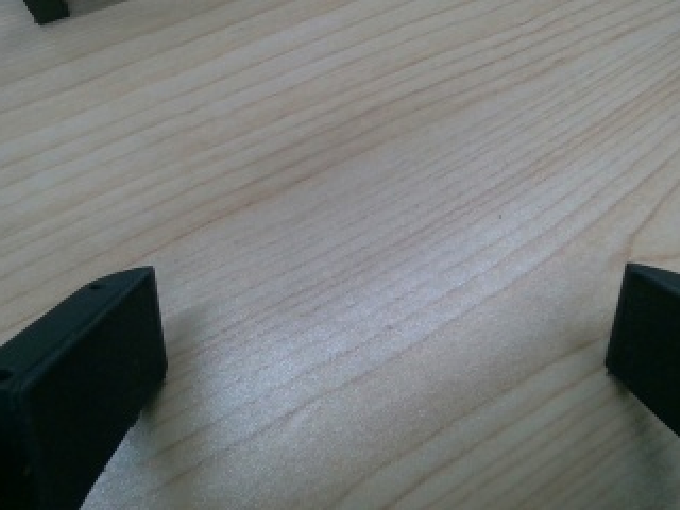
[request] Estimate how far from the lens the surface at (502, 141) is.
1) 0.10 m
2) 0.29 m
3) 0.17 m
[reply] 3) 0.17 m
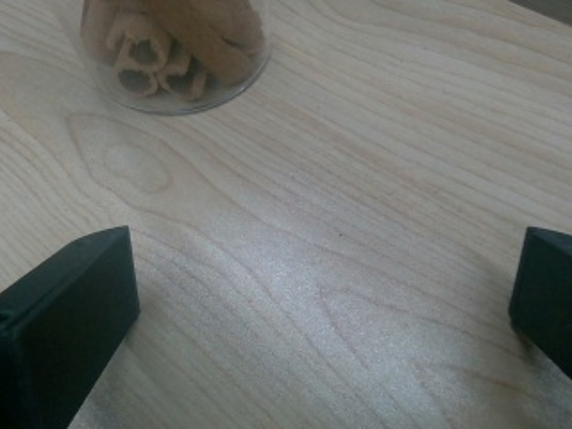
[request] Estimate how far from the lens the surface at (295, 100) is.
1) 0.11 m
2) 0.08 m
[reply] 1) 0.11 m
